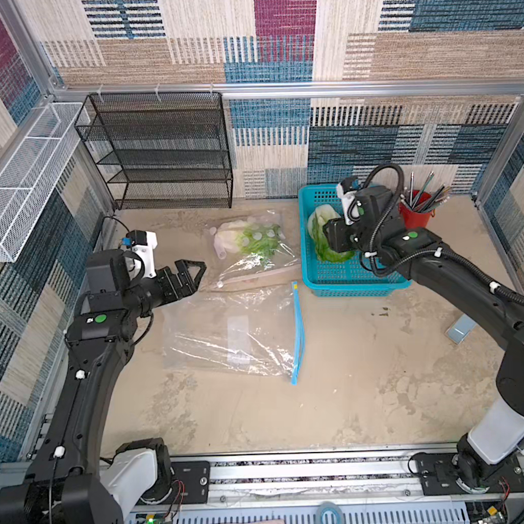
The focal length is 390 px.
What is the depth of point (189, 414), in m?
0.835
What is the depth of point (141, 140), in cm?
109.0
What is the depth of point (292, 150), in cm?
113.2
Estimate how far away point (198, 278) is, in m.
0.728
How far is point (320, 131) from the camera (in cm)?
108.7
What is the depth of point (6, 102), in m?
0.812
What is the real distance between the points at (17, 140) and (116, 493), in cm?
71.3
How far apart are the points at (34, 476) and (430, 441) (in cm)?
71.5
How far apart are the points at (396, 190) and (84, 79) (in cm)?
79.5
